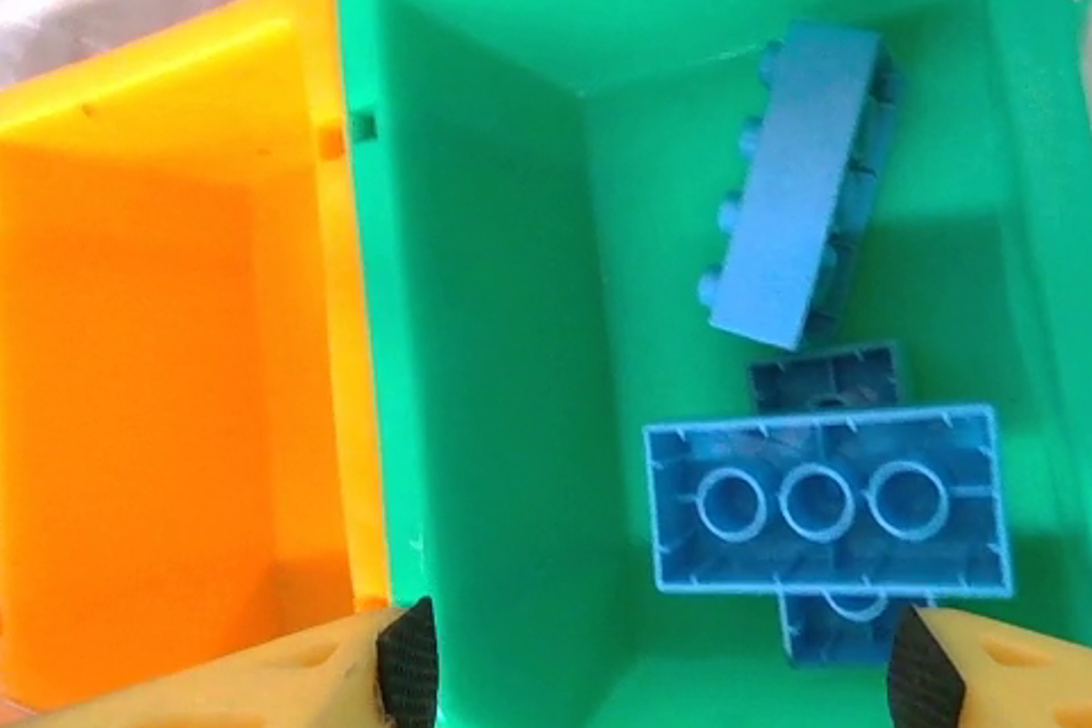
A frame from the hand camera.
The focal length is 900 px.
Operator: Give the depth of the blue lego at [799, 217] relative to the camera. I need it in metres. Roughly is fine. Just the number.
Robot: 0.18
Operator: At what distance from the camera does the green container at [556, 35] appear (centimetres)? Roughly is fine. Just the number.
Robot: 19
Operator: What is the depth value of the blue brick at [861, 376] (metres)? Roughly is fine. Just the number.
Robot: 0.19
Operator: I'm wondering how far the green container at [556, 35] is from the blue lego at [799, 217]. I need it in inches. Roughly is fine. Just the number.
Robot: 3
